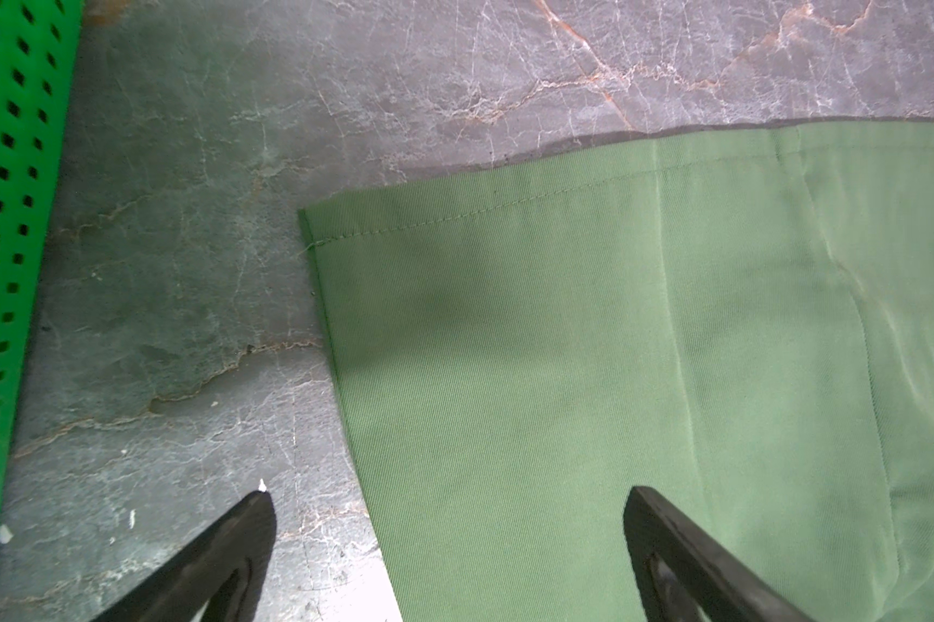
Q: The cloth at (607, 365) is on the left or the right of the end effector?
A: Should be right.
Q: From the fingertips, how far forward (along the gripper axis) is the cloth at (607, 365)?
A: Something like 7.0 cm.
